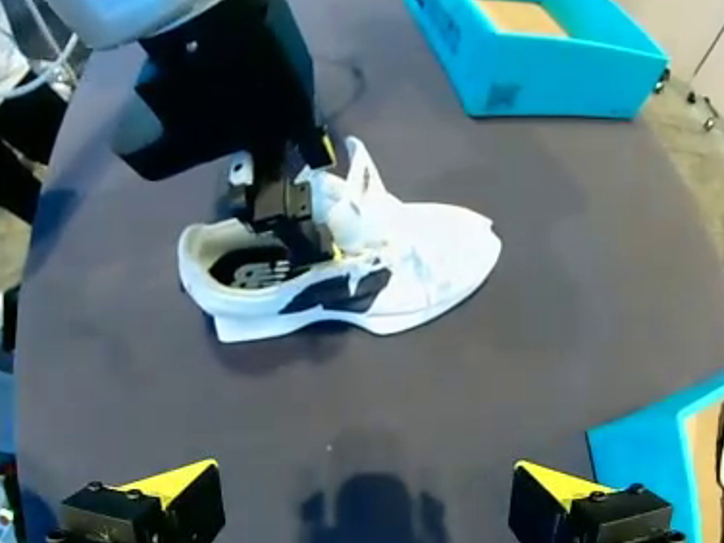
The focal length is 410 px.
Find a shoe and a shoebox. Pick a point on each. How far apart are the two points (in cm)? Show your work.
Shoe: pixel (407, 262), depth ≈ 33.6 cm
Shoebox: pixel (530, 41), depth ≈ 35.3 cm
Gap across the image ≈ 30.9 cm
Depth gap = 35.3 - 33.6 = 1.7 cm
Distance = √(gap across the image² + depth gap²) = √(30.9² + 1.7²) = 30.9 cm
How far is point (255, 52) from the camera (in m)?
0.131
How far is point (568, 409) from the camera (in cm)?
36.2
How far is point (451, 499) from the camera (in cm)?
33.7
